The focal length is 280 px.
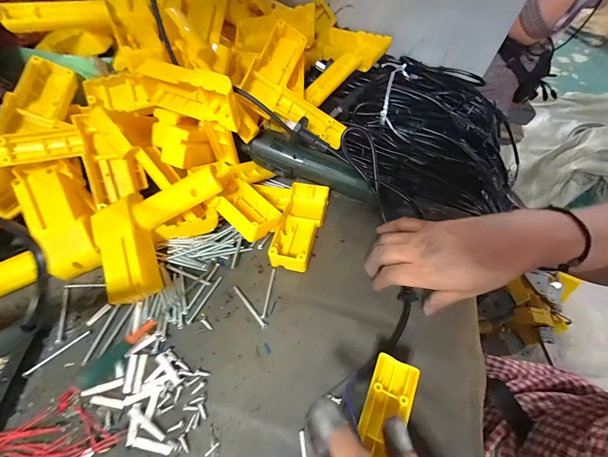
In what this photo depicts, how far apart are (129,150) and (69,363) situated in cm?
21.3

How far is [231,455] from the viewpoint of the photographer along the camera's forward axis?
226 millimetres

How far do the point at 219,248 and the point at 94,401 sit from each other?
173 millimetres

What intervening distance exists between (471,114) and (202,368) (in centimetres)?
54.2

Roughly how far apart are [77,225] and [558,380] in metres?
0.59

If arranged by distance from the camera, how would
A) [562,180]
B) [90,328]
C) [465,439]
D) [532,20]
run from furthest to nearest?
[562,180]
[532,20]
[90,328]
[465,439]

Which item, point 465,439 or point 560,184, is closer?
point 465,439

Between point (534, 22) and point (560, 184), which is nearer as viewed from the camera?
point (534, 22)

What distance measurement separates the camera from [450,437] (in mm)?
235

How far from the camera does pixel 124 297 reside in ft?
0.89

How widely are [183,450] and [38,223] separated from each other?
0.26 m

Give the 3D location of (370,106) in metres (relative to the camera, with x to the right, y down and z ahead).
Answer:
(0.100, -0.182, 0.418)

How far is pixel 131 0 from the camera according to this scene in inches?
13.67

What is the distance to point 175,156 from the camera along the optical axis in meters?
0.30

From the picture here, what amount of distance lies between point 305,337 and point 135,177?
285mm

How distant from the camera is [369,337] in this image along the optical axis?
28.0 centimetres

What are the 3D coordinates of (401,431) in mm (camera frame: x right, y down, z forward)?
(69, 142, 196)

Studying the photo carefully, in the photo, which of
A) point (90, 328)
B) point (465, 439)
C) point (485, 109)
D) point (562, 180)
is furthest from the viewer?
point (562, 180)

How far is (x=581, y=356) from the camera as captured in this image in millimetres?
1047

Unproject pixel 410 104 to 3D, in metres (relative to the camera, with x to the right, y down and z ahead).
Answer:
(0.160, -0.187, 0.421)

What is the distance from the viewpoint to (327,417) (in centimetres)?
17.0

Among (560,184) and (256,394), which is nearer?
(256,394)

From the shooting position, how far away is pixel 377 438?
217mm
